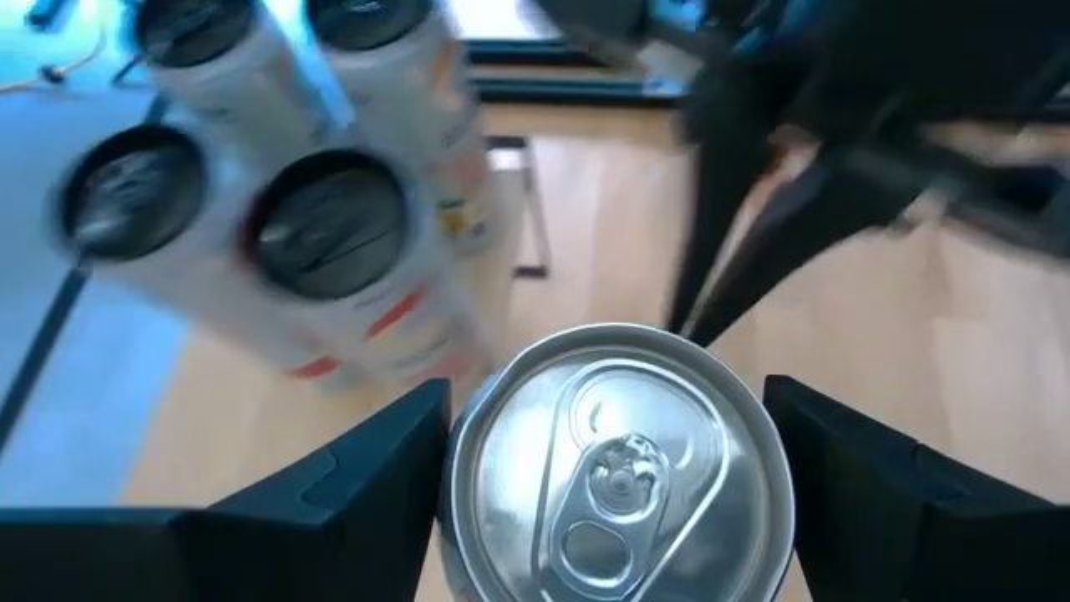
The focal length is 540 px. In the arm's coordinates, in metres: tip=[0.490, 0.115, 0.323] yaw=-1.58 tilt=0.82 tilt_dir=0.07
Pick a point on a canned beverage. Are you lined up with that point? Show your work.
Canned beverage: pixel (621, 460)
Spot straight below the gripper: (589, 401)
Gap right in the picture ≈ 0.004 m
Gap up in the picture ≈ -0.015 m
Picture right, in the arm's axes = (cos(yaw), sin(yaw)) = (cos(-1.58), sin(-1.58)) = (-0.009, -1.000)
Picture up, in the arm's axes = (-sin(yaw), cos(yaw)) = (1.000, -0.009)
Move = gap right * picture right + gap up * picture up = 0.004 * (-0.009, -1.000) + (-0.015) * (1.000, -0.009) = (-0.015, -0.004) m
Target = tip + move = (0.490, 0.115) + (-0.015, -0.004) = (0.475, 0.111) m
Distance to move = sqrt((-0.015)^2 + (-0.004)^2) = 0.016 m
Lined up (within 0.02 m)? 0.016 < 0.02, so yes
